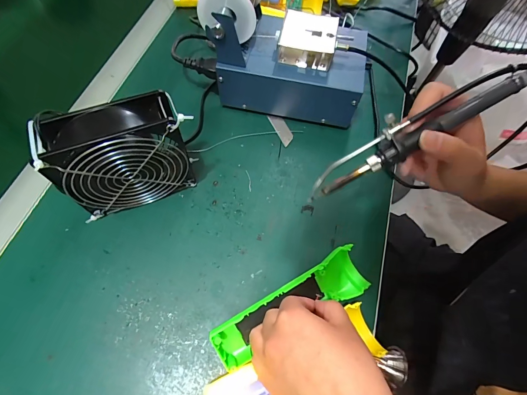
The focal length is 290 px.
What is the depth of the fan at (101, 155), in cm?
30.4
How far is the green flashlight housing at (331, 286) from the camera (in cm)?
29.0
